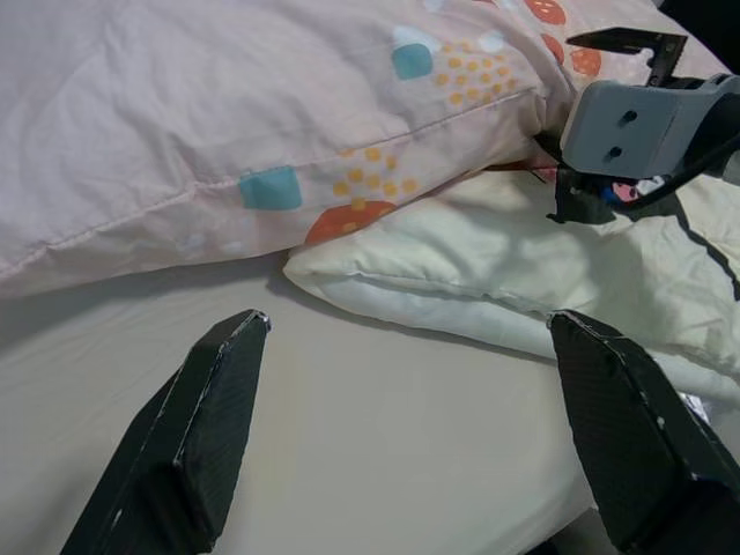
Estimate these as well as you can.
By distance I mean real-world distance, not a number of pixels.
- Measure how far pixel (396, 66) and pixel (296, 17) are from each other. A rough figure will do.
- That's roughly 67 mm.
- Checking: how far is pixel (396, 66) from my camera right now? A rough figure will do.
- 296 mm or so.
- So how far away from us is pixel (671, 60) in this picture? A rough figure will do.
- 266 mm or so.
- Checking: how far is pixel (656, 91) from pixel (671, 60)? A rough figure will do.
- 36 mm or so.
